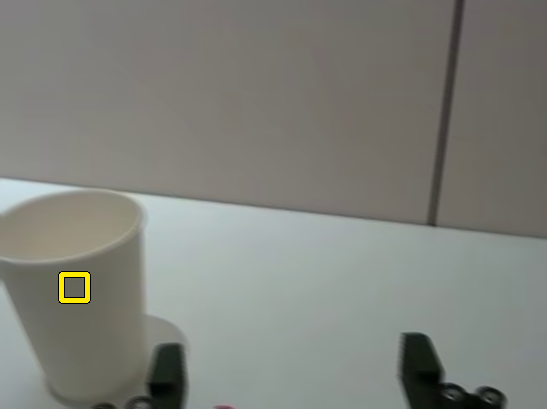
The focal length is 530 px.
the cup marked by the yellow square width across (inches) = 3
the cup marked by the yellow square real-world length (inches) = 5
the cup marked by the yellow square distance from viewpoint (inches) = 11
